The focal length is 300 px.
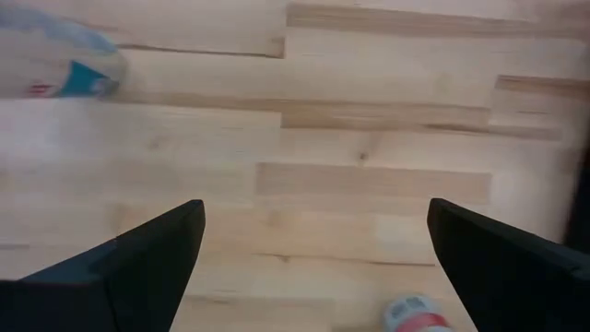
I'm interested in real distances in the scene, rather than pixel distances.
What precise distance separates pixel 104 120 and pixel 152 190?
0.07 m

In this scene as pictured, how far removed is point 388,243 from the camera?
285 millimetres

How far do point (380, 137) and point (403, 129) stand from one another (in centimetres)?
2.1

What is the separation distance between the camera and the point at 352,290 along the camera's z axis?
0.29m

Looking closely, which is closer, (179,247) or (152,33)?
(179,247)

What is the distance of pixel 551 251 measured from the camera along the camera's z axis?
0.230 feet

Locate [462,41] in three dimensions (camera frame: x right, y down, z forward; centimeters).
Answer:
(14.3, -10.3, 25.0)

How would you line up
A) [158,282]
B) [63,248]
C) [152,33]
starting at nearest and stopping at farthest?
[158,282] < [152,33] < [63,248]

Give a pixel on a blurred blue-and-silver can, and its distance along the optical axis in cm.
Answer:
(64,67), 24.1 cm

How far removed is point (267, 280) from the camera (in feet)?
0.95

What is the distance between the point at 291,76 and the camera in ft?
0.82

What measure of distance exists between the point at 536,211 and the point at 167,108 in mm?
352

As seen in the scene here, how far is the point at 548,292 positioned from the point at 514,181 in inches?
10.18

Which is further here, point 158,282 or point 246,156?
point 246,156

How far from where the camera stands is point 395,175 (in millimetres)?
271

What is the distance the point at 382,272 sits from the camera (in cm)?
29.1

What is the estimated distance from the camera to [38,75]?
9.52 inches

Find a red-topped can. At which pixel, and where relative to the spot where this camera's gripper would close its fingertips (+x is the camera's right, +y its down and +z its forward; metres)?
[419,316], offset (0.108, 0.123, 0.167)

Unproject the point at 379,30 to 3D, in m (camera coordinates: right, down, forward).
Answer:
(0.071, -0.110, 0.246)
